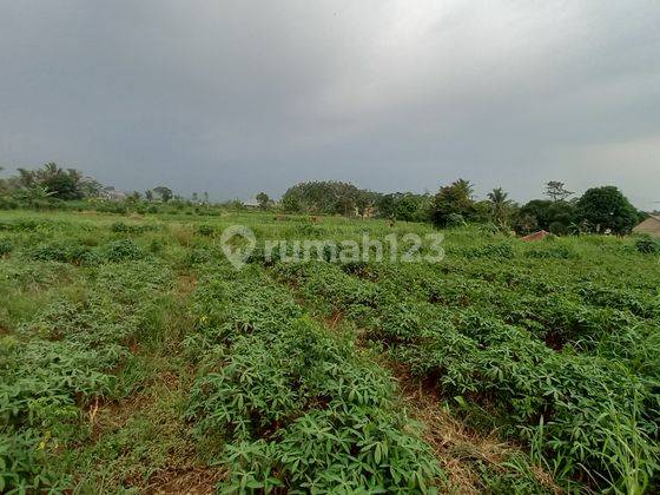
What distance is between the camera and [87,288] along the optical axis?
16.4ft

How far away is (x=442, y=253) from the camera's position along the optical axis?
9.57 meters

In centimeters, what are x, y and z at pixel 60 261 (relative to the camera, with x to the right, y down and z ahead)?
(-607, 31, 733)

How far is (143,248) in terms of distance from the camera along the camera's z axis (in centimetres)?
852

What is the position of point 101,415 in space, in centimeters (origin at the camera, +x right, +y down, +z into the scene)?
(-172, 127, 246)

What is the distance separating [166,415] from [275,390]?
938 mm

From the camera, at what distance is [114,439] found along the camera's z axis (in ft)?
7.24

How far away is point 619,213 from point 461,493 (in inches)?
1732

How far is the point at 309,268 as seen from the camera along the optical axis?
673 centimetres

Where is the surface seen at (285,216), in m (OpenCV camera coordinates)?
(-3.77, -2.67, 27.69)

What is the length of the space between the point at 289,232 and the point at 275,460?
37.0 ft

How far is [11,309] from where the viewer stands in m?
4.12

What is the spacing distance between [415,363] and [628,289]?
437 centimetres

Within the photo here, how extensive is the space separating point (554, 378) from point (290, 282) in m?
4.76

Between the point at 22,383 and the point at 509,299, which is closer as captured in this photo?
the point at 22,383

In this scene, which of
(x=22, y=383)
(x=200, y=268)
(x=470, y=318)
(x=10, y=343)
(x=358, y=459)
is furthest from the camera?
(x=200, y=268)

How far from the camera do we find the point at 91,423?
92.1 inches

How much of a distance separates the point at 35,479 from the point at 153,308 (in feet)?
8.61

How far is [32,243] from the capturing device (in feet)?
28.3

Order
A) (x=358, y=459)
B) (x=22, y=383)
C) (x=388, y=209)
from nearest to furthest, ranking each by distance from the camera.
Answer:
(x=358, y=459), (x=22, y=383), (x=388, y=209)

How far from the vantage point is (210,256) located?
309 inches

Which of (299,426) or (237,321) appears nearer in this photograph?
(299,426)

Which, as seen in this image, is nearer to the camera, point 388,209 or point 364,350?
point 364,350
